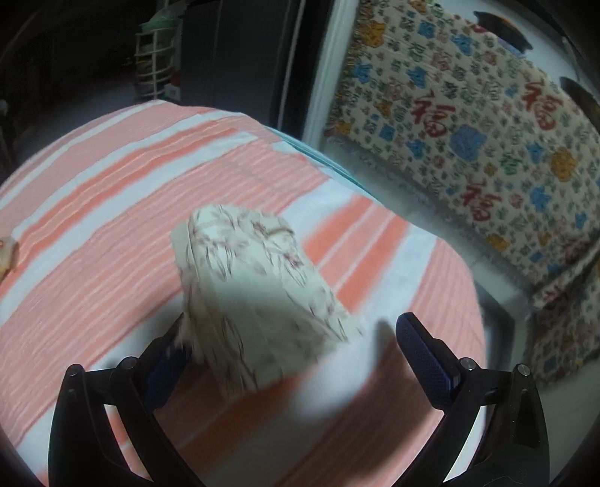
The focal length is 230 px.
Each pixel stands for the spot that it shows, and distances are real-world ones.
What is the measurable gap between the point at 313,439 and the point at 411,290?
9.6 centimetres

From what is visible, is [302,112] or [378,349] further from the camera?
[302,112]

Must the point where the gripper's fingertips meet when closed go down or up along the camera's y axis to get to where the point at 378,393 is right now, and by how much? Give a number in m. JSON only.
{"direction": "down", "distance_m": 0.032}

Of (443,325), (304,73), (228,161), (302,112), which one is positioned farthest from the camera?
(302,112)

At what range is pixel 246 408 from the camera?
0.249 feet

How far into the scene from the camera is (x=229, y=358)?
0.233 feet

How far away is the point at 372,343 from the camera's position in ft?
0.328

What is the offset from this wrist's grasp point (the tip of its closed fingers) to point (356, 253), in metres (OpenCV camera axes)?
(0.033, -0.032, 0.002)

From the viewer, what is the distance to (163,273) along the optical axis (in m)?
0.104

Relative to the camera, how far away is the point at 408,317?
92 mm

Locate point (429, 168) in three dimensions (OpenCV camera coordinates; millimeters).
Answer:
(360, -213, 523)

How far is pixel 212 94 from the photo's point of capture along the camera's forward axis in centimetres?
83.2

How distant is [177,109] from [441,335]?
346 millimetres

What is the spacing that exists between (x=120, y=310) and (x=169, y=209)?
0.233 ft

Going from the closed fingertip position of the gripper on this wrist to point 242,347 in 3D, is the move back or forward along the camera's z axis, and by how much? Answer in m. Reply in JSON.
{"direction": "back", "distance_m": 0.058}

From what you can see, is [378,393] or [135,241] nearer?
[378,393]

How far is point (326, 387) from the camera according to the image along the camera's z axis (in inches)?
3.36

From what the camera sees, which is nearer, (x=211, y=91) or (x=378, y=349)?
(x=378, y=349)

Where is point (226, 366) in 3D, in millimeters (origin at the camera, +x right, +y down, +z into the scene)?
(-26, 44, 72)

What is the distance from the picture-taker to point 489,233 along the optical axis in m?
0.478

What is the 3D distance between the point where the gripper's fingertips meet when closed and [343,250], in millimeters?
42

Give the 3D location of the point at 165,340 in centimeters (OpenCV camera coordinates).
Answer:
(-5.2, 3.7, 7.4)

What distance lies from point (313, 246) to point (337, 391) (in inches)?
3.07

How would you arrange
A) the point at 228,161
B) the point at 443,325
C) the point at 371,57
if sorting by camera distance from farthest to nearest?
the point at 371,57 > the point at 228,161 > the point at 443,325

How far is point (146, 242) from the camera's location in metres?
0.113

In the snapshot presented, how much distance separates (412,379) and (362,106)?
2.178 ft

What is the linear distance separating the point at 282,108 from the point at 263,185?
644 millimetres
